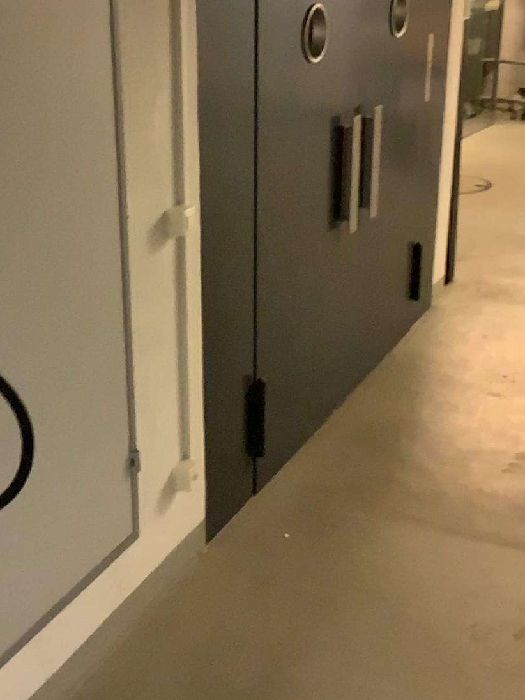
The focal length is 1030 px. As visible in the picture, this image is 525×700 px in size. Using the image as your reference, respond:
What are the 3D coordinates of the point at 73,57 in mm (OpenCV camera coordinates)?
(-416, -647, 2214)

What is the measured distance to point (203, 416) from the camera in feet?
10.5

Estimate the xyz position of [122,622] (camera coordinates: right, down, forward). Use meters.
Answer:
(-0.40, 0.77, 2.94)

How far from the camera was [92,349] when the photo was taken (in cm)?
251

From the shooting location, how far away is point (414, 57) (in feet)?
15.1

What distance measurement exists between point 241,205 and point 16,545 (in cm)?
133

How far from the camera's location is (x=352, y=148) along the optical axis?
392cm

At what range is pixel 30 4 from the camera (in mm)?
2037

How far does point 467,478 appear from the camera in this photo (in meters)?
3.77

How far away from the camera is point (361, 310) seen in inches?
174

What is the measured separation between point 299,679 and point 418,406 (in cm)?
176

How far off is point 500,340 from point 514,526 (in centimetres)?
166

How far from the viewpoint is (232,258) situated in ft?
10.5

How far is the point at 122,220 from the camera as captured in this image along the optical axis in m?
2.54

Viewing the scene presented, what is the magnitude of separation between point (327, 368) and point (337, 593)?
3.86 feet

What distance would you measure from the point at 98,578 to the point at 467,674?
1.01 m

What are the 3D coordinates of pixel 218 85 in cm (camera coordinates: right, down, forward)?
(-13, -75, 289)
